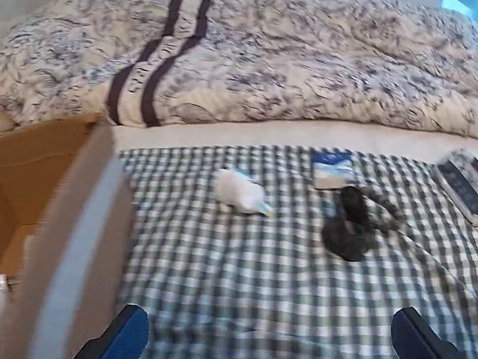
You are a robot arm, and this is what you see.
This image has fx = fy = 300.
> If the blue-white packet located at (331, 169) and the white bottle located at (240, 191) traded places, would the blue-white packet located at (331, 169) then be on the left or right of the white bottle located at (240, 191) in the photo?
Left.
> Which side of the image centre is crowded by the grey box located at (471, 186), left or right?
Right.
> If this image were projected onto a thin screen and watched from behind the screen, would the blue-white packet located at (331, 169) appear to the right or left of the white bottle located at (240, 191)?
Left.
